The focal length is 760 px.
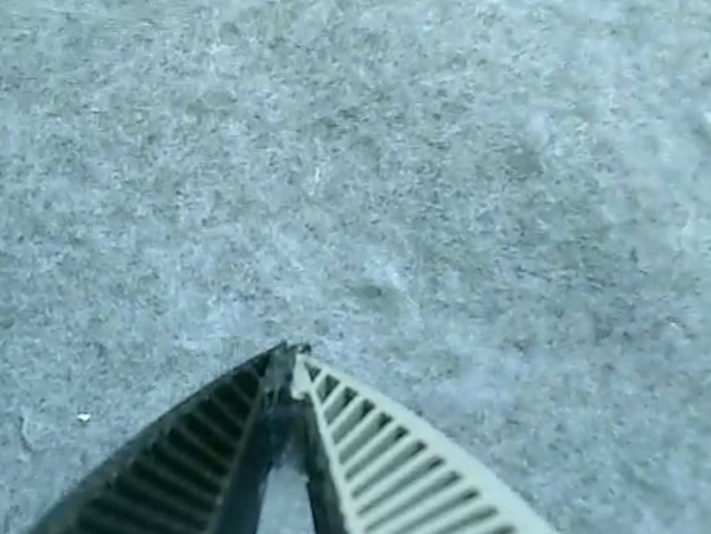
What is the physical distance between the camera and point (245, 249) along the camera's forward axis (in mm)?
183

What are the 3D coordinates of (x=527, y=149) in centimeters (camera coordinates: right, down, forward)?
(4.1, -2.8, 18.4)

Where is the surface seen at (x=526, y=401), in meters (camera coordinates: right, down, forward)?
(0.038, 0.030, 0.172)

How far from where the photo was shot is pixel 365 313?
7.02 inches

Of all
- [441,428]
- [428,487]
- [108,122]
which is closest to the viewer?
[428,487]

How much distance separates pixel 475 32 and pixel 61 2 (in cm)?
11.1

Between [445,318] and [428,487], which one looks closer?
[428,487]

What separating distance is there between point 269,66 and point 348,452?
0.12 m

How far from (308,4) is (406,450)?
133mm

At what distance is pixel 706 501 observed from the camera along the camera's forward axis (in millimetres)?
164

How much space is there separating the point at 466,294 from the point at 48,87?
0.397 ft

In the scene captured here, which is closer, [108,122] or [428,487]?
[428,487]

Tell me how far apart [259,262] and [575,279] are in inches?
2.90

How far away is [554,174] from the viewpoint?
0.600 ft

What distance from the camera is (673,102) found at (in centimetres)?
18.5

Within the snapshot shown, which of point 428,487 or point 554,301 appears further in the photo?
point 554,301

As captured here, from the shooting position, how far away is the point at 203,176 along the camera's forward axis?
0.19 meters

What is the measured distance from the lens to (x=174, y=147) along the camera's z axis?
0.19 metres

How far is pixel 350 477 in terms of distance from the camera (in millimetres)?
99

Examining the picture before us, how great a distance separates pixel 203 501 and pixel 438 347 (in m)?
0.09

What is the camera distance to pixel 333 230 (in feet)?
0.60

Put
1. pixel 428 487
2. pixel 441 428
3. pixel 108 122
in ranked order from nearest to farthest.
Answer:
1. pixel 428 487
2. pixel 441 428
3. pixel 108 122

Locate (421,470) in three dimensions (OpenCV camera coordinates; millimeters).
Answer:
(8, 26, 99)
